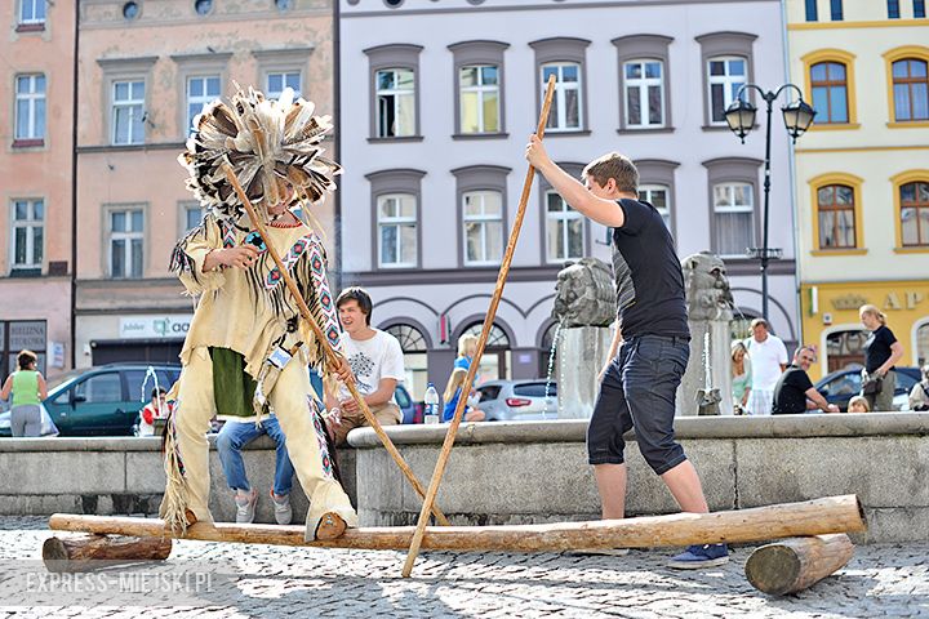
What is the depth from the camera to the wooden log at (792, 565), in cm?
438.7
